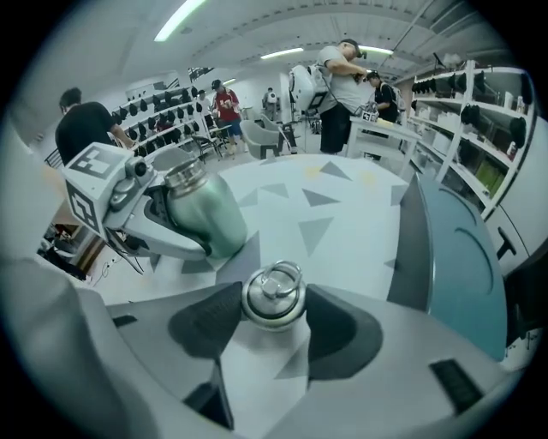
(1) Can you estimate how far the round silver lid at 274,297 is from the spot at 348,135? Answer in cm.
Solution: Around 155.3 cm.
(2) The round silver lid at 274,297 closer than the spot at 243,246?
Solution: Yep.
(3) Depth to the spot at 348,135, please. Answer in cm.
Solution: Around 108.4 cm.
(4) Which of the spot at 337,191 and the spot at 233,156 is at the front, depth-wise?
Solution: The spot at 337,191.
